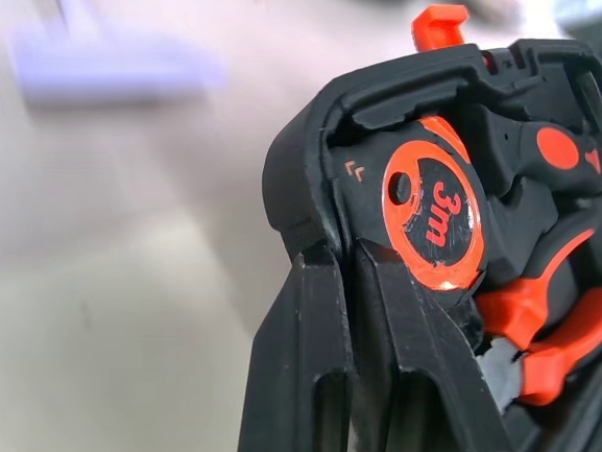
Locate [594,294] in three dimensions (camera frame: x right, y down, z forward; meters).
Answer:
(0.120, 0.028, 0.164)

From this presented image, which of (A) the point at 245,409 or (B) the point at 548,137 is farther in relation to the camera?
(B) the point at 548,137

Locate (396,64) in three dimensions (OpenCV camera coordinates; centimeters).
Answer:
(2.9, -4.9, 12.4)

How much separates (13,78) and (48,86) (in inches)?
0.77

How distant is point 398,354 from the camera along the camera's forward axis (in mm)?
62

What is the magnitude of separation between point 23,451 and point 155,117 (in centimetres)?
14.6

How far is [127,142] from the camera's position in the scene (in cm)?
18.5

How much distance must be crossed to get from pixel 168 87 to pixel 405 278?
6.96 inches

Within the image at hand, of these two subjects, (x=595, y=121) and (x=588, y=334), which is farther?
(x=595, y=121)

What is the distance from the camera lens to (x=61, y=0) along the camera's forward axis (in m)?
0.221

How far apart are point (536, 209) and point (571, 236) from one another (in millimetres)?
19

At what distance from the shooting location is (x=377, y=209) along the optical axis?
10.7 cm

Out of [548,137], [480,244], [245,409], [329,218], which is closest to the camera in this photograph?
[245,409]

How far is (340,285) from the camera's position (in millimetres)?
75

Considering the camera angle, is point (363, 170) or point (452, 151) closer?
point (363, 170)

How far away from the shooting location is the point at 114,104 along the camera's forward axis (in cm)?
19.7

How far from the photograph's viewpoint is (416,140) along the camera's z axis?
0.414ft

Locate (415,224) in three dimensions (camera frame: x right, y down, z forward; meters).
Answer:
(0.032, 0.000, 0.116)

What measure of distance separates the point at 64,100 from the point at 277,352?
0.175m

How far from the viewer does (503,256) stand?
139 millimetres

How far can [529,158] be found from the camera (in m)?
0.154

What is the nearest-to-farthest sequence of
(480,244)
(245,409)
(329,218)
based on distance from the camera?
1. (245,409)
2. (329,218)
3. (480,244)
